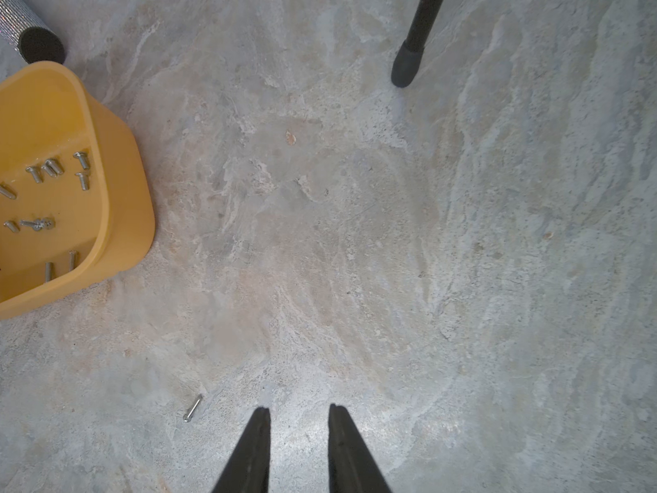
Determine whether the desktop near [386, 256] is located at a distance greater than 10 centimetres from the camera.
Yes

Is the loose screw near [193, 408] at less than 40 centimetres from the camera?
Yes

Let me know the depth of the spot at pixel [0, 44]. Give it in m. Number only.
0.294

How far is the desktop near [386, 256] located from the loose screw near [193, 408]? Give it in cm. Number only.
21.0

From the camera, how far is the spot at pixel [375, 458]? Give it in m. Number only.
0.214

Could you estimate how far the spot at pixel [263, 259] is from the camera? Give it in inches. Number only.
9.3

